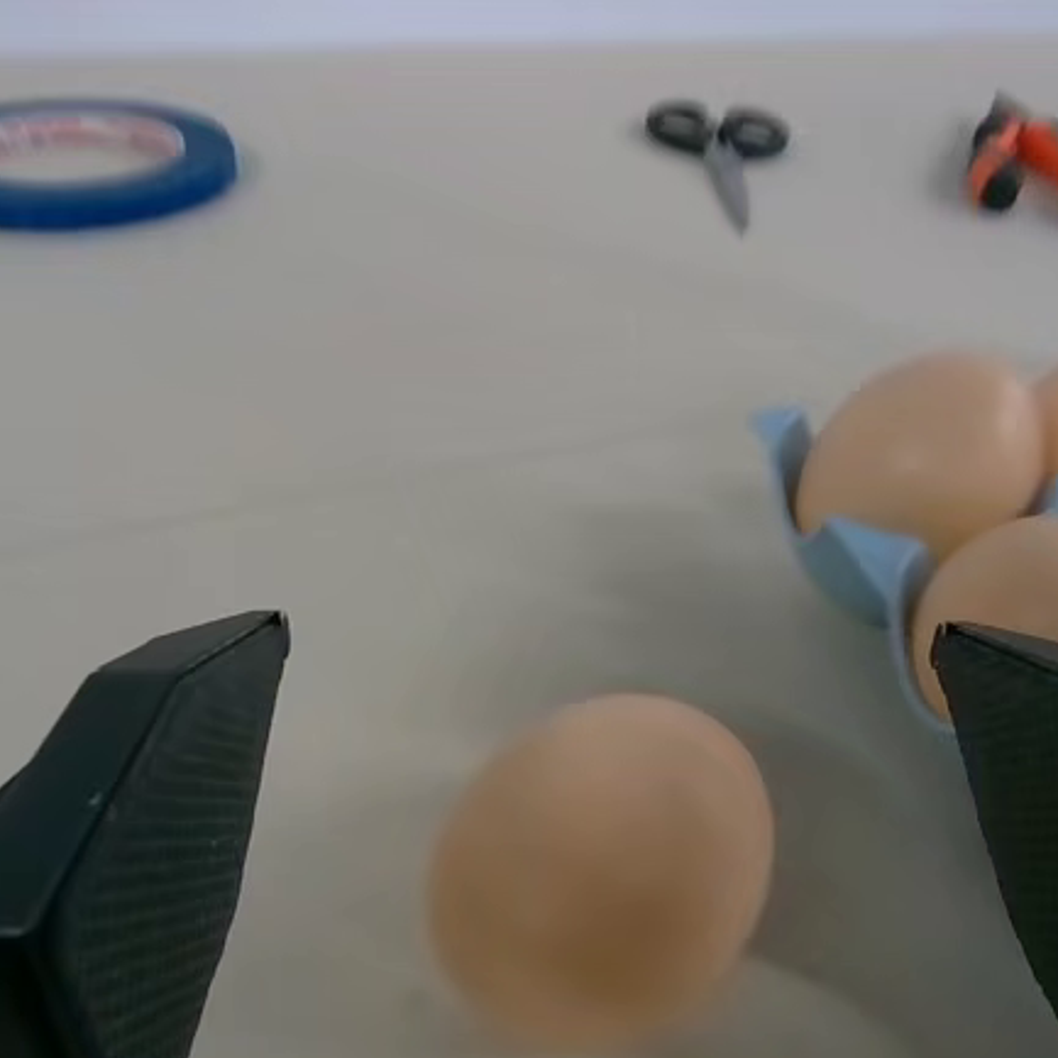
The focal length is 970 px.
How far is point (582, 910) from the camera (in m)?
0.11
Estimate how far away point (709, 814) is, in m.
0.12
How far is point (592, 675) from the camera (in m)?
0.17
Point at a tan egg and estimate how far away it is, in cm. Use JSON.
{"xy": [599, 878], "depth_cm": 11.4}
